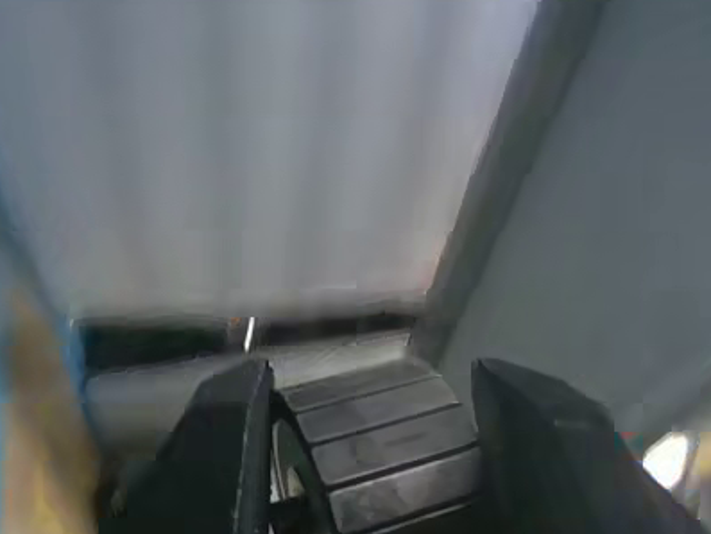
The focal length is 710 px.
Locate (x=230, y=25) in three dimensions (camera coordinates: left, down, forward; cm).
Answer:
(9.8, -18.6, 54.8)

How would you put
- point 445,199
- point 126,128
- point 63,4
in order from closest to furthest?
point 63,4
point 126,128
point 445,199

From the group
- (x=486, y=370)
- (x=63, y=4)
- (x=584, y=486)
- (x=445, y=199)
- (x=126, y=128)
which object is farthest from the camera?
(x=445, y=199)

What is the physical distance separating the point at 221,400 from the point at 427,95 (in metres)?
0.582

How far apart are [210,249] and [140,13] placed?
0.282 metres

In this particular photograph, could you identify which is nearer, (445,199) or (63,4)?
(63,4)

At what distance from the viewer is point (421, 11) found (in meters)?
0.572

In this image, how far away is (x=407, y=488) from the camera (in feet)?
0.287

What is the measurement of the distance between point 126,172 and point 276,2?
0.214 m

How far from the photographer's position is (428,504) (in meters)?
0.087

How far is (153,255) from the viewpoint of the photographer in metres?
0.741

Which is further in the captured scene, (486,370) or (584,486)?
(486,370)

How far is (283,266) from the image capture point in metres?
0.782

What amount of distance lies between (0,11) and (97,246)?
271mm

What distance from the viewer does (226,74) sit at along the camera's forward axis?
57.9cm

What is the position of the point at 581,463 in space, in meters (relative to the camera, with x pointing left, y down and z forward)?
(-0.022, 0.020, 0.070)

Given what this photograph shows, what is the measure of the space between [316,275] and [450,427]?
711 millimetres

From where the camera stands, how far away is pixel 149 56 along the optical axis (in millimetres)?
552

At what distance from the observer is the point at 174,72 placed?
0.567 meters

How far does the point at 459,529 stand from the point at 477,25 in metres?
0.560

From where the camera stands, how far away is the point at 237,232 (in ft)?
2.403

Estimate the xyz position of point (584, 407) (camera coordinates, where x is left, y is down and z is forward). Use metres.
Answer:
(-0.026, 0.016, 0.081)

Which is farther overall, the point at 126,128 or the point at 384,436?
the point at 126,128
